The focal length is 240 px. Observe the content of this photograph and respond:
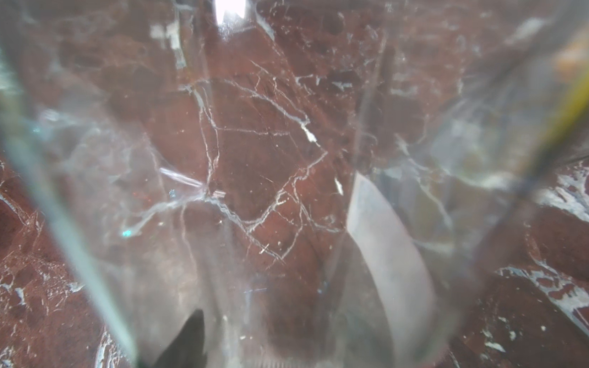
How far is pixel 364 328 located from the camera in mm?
177

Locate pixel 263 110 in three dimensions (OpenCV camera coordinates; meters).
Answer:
(-0.030, -0.065, 0.223)

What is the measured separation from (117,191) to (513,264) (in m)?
0.32

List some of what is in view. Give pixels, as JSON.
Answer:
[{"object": "clear plastic bottle", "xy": [270, 160]}]

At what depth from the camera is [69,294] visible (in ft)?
0.57

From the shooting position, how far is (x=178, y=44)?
0.24m

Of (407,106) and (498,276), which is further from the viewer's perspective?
(407,106)

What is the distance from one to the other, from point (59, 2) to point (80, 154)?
0.639 ft

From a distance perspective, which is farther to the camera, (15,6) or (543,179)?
(15,6)

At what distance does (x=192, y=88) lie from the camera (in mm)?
228

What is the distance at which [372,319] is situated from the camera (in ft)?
0.59

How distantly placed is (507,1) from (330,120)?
0.22m

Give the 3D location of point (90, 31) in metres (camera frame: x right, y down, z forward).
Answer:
(-0.227, -0.159, 0.246)

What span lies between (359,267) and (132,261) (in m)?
0.18

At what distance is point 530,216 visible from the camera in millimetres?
203

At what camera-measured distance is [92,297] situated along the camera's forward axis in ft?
0.57

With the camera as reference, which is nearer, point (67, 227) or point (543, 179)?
point (67, 227)

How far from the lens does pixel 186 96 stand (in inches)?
8.88
